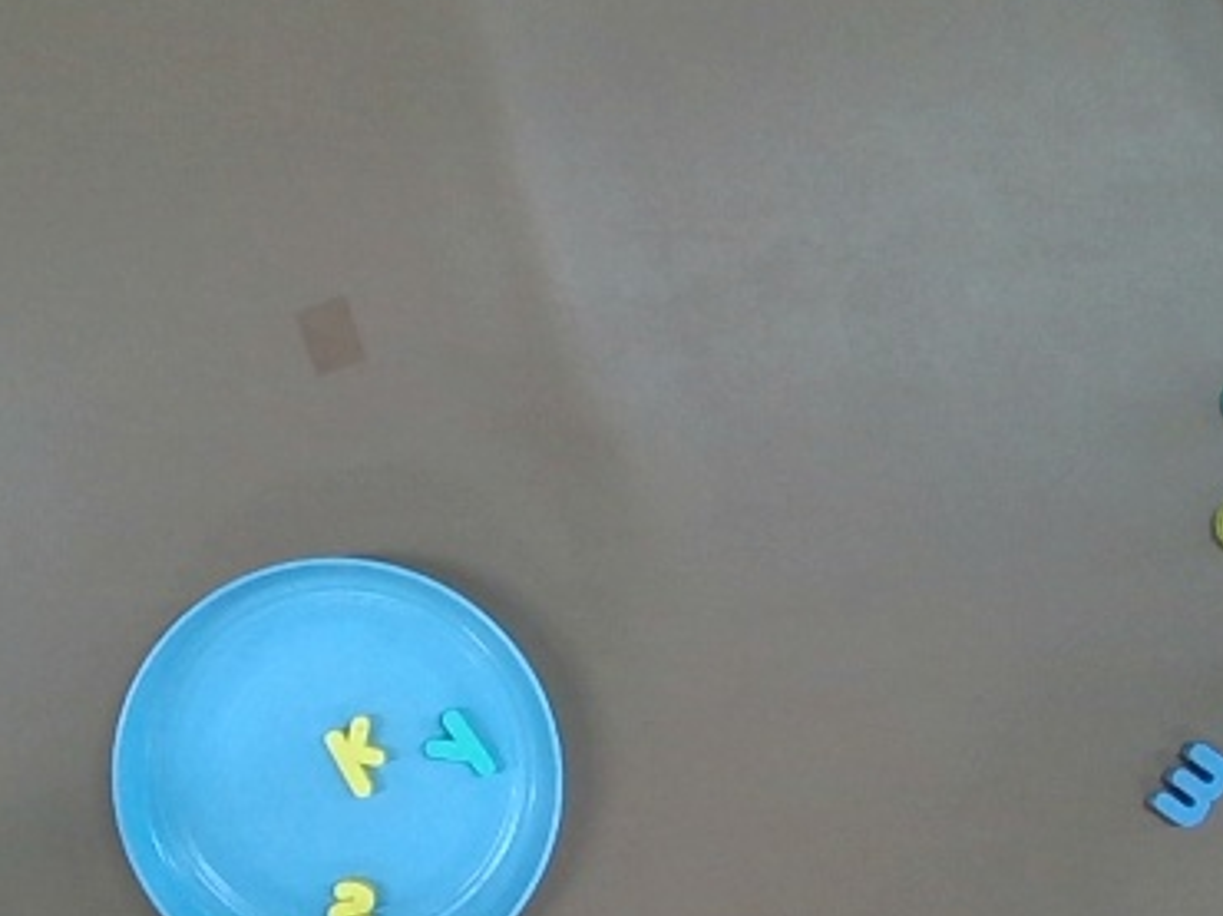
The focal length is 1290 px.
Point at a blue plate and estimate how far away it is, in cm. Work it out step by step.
Position in the image: (242, 818)
Edge pixels: (114, 780), (560, 780)
Apparent size = 560 - 114 = 446 px
Physical size ~ 19.7 cm
Distance from the camera = focal length * physical size / apparent size = 1290 * 19.7 / 446 = 57.0 cm
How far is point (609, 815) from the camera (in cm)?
58.8
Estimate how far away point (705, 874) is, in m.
0.59
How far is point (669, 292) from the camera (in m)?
0.56
